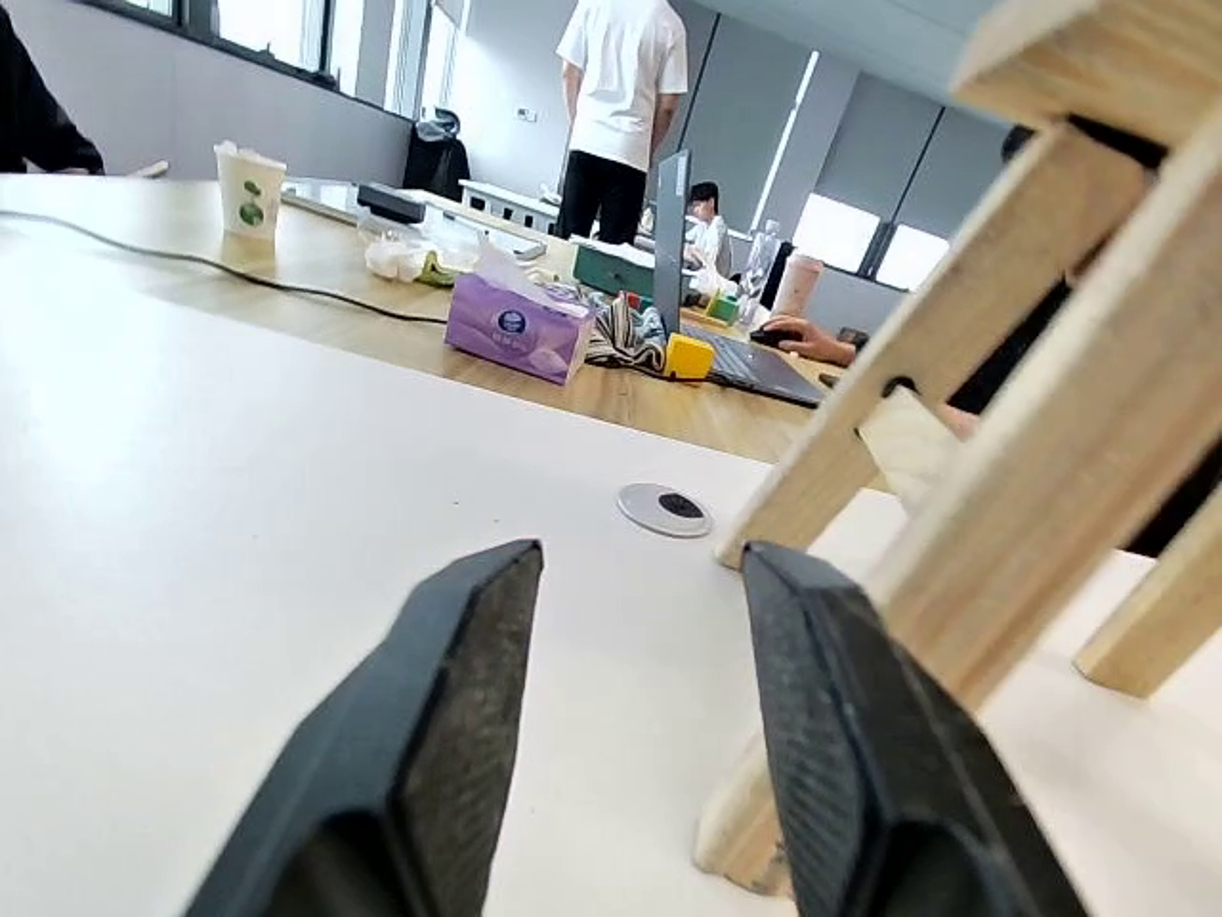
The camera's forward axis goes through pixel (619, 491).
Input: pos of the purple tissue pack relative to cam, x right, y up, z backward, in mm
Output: (-83, 146, -503)
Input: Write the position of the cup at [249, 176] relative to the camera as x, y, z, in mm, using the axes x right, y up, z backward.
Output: (-399, 342, -610)
